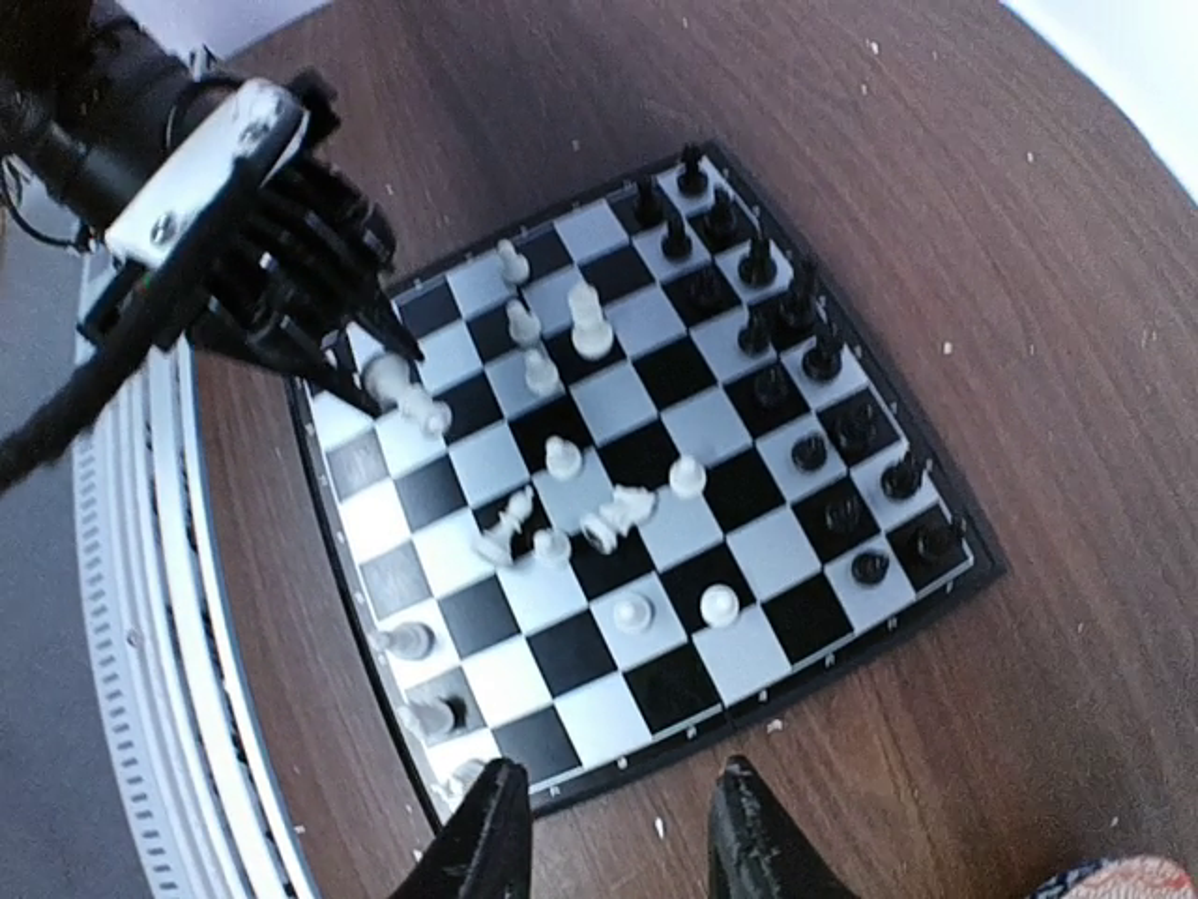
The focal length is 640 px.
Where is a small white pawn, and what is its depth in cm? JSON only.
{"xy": [513, 266], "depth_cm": 31.5}
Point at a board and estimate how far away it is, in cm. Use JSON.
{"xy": [592, 703], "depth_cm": 25.3}
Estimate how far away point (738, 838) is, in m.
0.069
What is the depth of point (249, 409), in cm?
34.1
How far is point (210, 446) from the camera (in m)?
0.338
